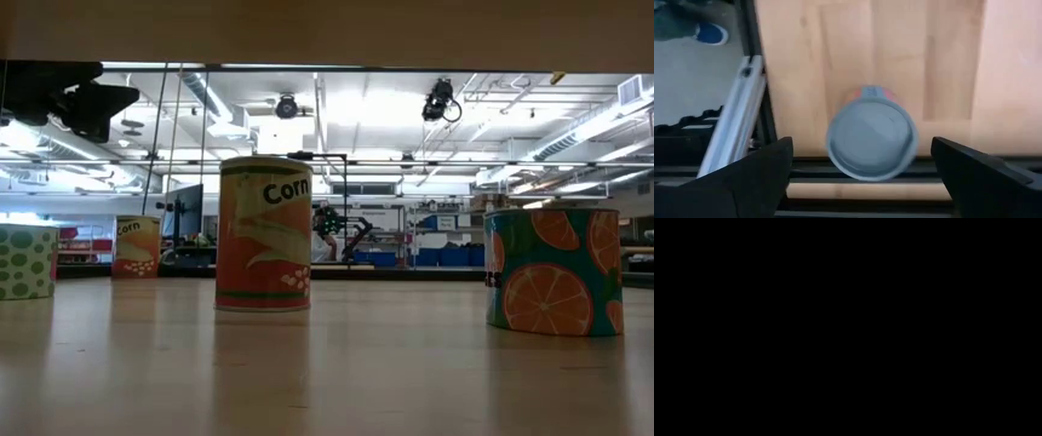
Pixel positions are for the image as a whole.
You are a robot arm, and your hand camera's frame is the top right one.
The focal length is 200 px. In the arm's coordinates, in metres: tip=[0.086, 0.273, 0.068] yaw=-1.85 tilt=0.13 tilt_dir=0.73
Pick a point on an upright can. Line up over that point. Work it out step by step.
Upright can: at (872, 140)
Where the gripper would land: (865, 118)
Error right in the picture ≈ 0.006 m
Error up in the picture ≈ -0.017 m
Picture right, in the arm's axes = (cos(yaw), sin(yaw)) = (cos(-1.85), sin(-1.85)) = (-0.276, -0.961)
Picture up, in the arm's axes = (-sin(yaw), cos(yaw)) = (0.961, -0.276)
Move = error right * picture right + error up * picture up = 0.006 * (-0.276, -0.961) + (-0.017) * (0.961, -0.276) = (-0.018, -0.001) m
Target = tip + move = (0.086, 0.273) + (-0.018, -0.001) = (0.068, 0.272) m
Distance to move = sqrt((-0.018)^2 + (-0.001)^2) = 0.018 m
Already lined up (within 0.02 m)? 0.018 < 0.02, so yes
